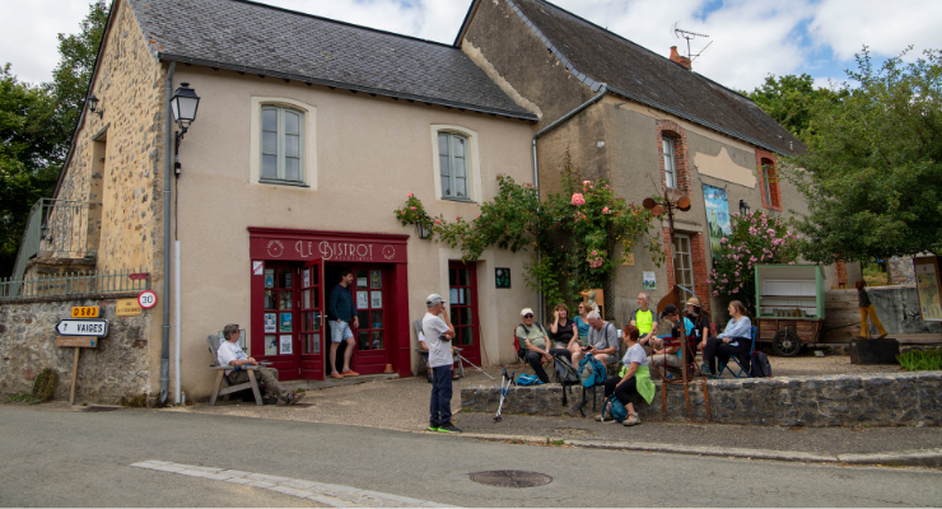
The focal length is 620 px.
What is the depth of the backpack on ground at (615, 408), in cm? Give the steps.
Edges: (603, 406), (625, 418)
Actual span ≈ 29.6 cm
Span in the image = √((625 − 603)² + (418 − 406)²) = 25 px
Depth = focal length × actual span / span in the image = 620 × 29.6 / 25 = 734.1 cm
